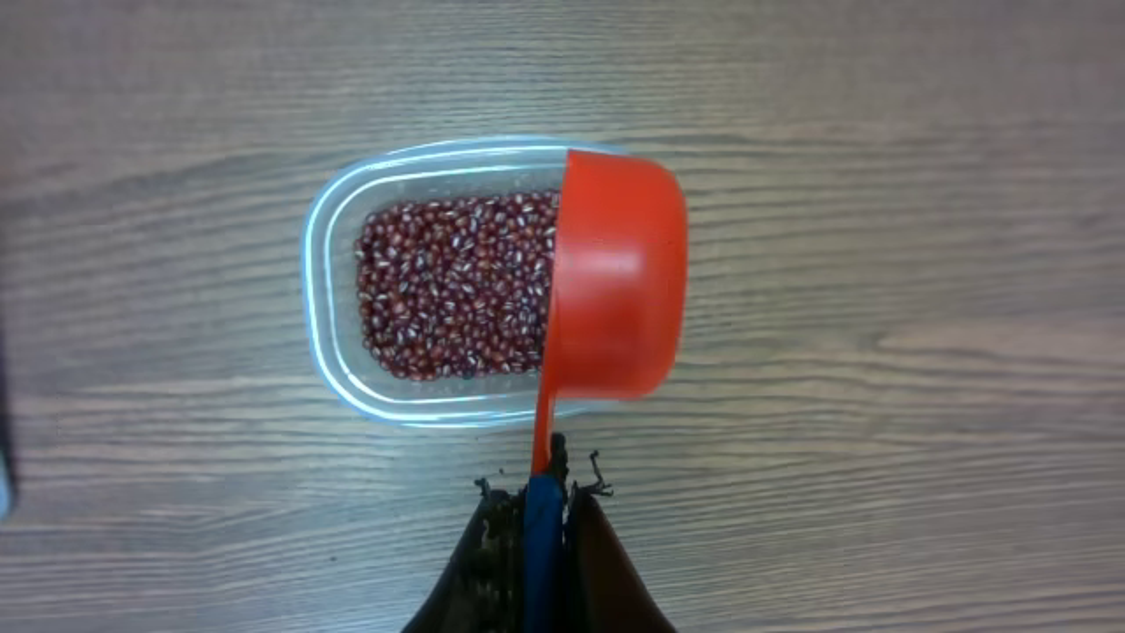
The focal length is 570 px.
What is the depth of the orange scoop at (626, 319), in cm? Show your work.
True size ≈ 2.9 cm
Endpoints: (549, 311), (678, 325)
Size in the image = sqrt((678 - 549)^2 + (325 - 311)^2) = 130 px
Distance = focal length * true size / size in the image = 570 * 2.9 / 130 = 12.7 cm
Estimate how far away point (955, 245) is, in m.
0.338
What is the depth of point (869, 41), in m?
0.332
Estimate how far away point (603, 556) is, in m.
0.069
